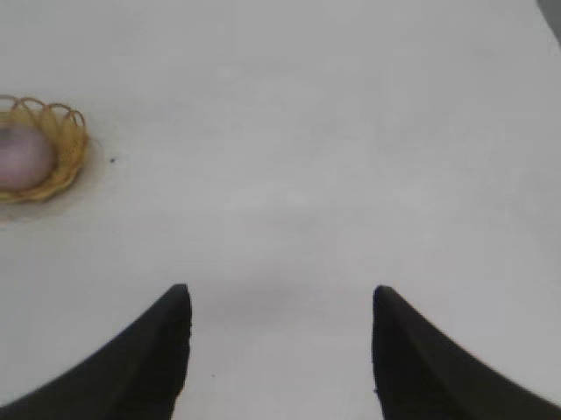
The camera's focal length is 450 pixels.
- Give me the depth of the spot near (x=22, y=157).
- 37.8 centimeters
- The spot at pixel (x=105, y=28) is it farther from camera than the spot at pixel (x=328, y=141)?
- Yes
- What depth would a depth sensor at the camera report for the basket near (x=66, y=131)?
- 43.5 centimeters
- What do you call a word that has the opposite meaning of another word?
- An antonym
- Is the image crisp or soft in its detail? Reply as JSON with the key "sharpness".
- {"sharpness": "soft"}
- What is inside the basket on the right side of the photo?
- The basket is on the left; it holds a rounded pinkish-purple object.
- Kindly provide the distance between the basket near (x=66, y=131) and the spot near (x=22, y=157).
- 6.5 centimeters
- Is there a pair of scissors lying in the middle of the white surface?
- No, there are no scissors there.
